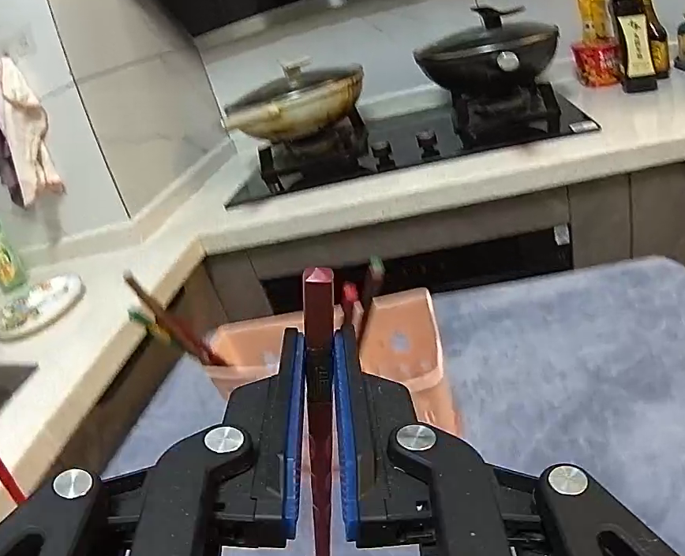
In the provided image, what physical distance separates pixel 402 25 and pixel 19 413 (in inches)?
47.86

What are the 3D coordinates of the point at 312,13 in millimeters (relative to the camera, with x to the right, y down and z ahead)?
(-75, -703, 1172)

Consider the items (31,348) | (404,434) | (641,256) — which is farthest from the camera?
(641,256)

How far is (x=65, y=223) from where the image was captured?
95.2 centimetres

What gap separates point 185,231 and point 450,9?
87.4cm

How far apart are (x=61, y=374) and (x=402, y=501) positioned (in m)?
0.65

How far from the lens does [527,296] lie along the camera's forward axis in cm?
56.2

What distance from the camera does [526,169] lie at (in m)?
0.74

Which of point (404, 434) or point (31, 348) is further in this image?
point (31, 348)

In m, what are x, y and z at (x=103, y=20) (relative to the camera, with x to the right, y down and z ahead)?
(-0.518, -0.548, 0.861)

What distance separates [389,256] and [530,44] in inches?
19.13

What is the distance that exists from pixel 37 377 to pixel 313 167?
698 mm

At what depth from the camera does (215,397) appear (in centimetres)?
58.1

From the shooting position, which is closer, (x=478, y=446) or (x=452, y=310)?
(x=478, y=446)

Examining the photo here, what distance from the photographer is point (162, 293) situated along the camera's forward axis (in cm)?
77.4

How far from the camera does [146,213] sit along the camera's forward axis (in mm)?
961

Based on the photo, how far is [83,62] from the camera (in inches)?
31.49

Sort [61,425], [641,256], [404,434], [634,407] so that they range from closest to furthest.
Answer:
1. [404,434]
2. [634,407]
3. [61,425]
4. [641,256]

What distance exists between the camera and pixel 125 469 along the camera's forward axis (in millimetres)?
501

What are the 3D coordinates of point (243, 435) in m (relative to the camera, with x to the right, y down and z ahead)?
(-0.016, 0.027, 0.079)

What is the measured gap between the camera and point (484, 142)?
2.891ft

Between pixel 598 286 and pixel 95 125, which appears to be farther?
pixel 95 125

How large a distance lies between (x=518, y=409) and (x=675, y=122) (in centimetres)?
67.3
